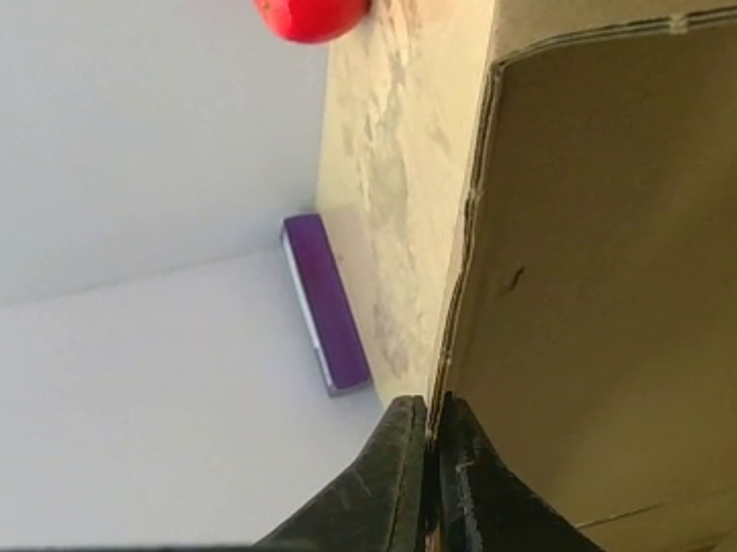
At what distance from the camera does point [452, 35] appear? About 44 cm.
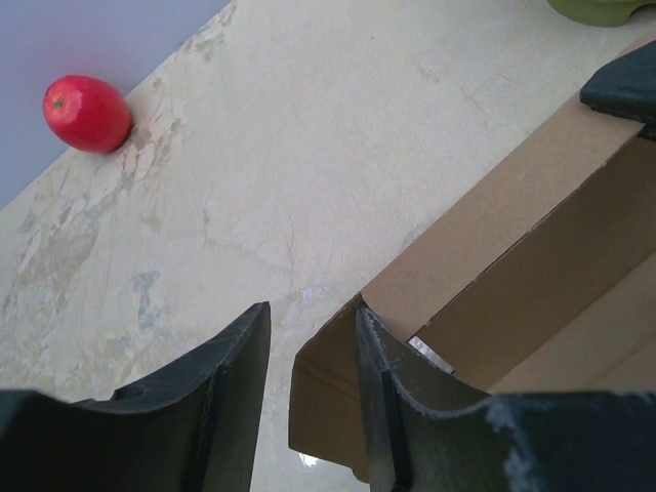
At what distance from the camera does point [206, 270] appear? About 34 cm.
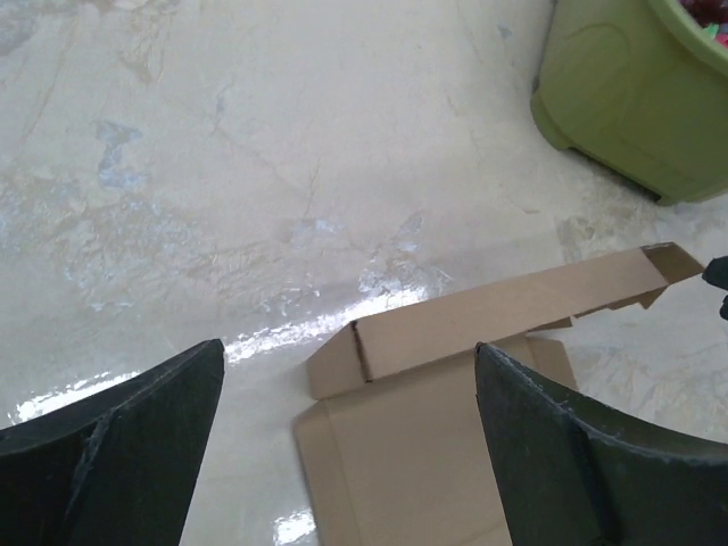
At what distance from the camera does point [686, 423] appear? About 43 cm.
